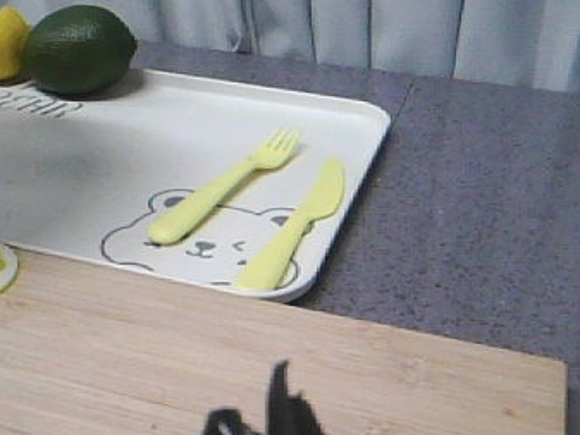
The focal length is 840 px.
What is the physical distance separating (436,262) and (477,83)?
277 millimetres

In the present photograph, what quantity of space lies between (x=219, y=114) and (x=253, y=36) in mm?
156

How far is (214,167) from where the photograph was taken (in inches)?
21.91

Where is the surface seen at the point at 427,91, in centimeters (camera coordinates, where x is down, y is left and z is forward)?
(-10.1, -11.1, 68.9)

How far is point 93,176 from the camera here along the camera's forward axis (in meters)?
0.54

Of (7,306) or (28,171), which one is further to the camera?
(28,171)

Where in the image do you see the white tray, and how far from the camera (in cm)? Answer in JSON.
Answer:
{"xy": [30, 162], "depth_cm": 55.7}

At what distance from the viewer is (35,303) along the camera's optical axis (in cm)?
40.7

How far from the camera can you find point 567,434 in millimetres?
366

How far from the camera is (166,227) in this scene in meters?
0.48

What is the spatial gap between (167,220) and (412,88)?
29.0cm

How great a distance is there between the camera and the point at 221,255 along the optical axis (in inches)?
18.44

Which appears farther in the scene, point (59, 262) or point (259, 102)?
point (259, 102)

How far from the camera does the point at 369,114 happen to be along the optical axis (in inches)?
24.47

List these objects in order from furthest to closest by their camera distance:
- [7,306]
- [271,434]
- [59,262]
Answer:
[59,262] > [7,306] > [271,434]

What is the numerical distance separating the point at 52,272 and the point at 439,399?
8.05 inches

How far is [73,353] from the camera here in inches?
14.85

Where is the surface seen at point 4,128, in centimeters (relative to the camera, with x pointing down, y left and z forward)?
(-6.4, 20.5, 60.0)
